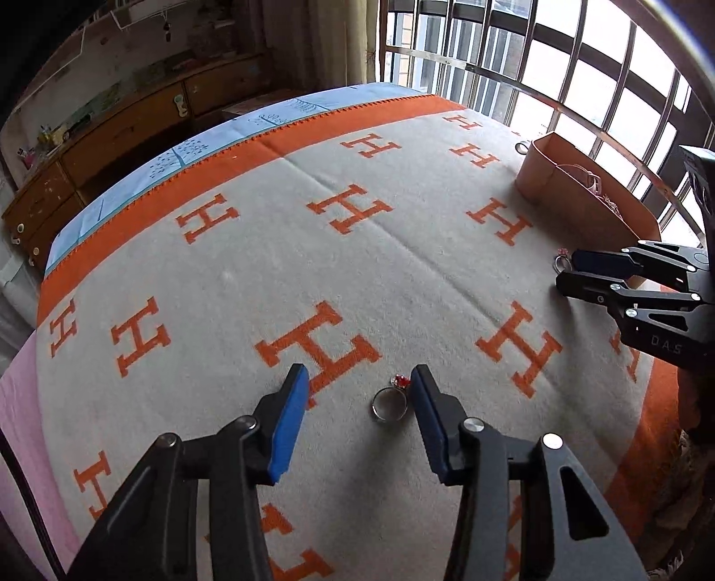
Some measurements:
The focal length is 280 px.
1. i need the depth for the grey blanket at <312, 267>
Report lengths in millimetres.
Approximately 163 millimetres.
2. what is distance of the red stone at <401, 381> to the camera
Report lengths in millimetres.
About 127 millimetres.
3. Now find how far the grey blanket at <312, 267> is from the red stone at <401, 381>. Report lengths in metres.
Around 0.084 metres, point to point.
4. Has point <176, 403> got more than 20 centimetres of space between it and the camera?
no
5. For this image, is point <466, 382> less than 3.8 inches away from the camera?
no
